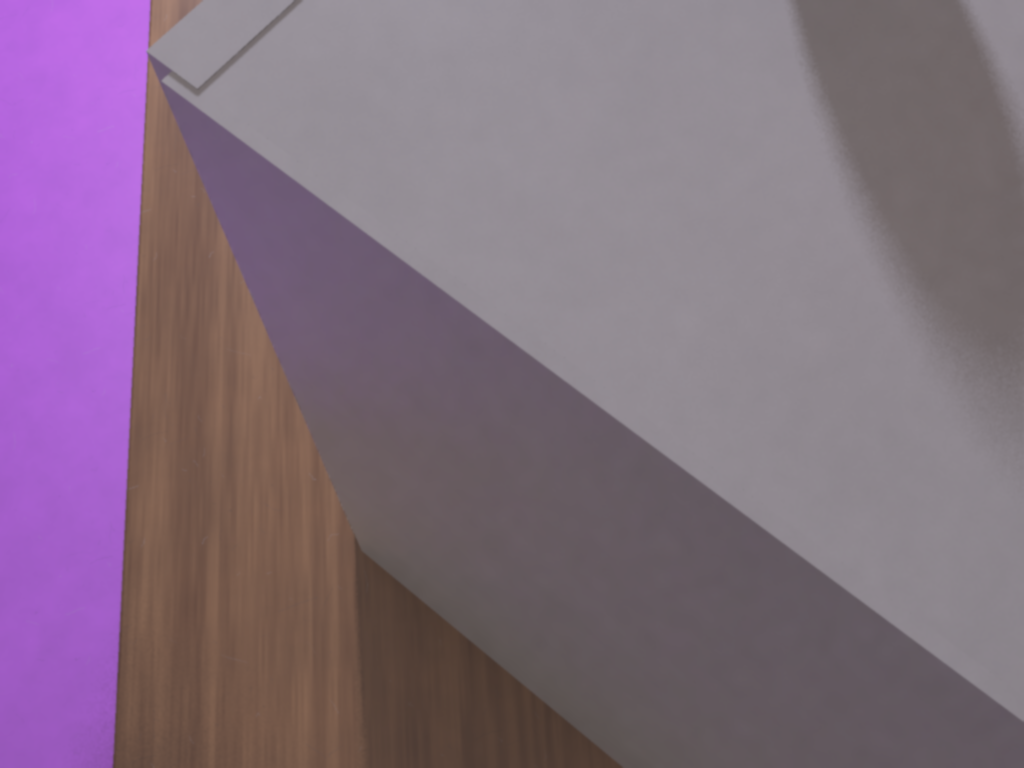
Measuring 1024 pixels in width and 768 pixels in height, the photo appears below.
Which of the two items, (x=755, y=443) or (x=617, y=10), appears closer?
(x=755, y=443)

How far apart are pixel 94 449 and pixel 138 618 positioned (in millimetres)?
970

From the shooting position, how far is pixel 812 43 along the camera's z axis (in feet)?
0.973

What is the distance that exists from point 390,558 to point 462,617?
4.5 centimetres

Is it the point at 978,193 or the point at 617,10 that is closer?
the point at 978,193

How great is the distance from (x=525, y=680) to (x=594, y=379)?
0.382 m

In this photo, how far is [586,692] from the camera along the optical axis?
0.528m

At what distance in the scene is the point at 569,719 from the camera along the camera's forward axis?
24.30 inches

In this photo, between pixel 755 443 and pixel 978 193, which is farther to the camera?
pixel 978 193

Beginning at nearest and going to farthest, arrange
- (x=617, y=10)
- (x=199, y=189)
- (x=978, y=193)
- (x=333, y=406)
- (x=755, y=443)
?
(x=755, y=443)
(x=978, y=193)
(x=617, y=10)
(x=333, y=406)
(x=199, y=189)

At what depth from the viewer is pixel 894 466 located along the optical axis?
256 mm

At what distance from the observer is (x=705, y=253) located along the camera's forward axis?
0.275m

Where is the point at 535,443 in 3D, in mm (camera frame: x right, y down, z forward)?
(6, 14, 311)

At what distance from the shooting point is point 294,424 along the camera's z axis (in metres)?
0.688

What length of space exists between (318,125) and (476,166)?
0.037 metres

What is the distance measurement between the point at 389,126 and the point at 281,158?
0.025 m

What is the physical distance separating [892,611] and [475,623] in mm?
361

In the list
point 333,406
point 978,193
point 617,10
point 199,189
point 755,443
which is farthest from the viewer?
point 199,189

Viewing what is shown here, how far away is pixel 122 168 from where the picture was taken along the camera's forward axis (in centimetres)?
171.9

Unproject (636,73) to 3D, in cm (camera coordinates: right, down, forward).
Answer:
(2.9, -7.1, 29.4)

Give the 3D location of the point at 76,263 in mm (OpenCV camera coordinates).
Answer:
(-566, -156, 1663)

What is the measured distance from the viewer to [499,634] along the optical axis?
0.566m

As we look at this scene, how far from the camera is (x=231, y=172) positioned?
31.1 cm
